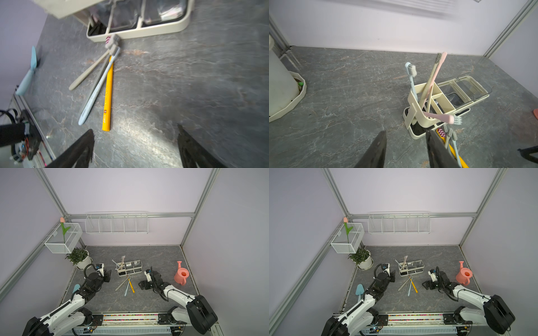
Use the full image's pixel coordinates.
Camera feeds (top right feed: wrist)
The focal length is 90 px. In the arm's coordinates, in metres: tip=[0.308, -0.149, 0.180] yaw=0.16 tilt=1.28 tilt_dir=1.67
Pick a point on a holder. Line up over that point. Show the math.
Holder: pixel (415, 112)
Where the gripper would land: (390, 164)
Gap right in the image ≈ 0.036 m
Gap up in the image ≈ 0.067 m
Image right, in the arm's axes = (cos(yaw), sin(yaw)) = (cos(0.16), sin(0.16)) = (0.987, 0.159)
Image up, in the arm's axes = (-sin(yaw), cos(yaw)) = (-0.159, 0.987)
Move = gap right * image right + gap up * image up = 0.036 * (0.987, 0.159) + 0.067 * (-0.159, 0.987) = (0.025, 0.072) m
Goal = tip + move = (0.308, -0.149) + (0.025, 0.072) = (0.333, -0.077) m
Length of the move = sqrt(0.025^2 + 0.072^2) = 0.076 m
Lined up before the move (within 0.02 m)? 0.076 >= 0.02, so no
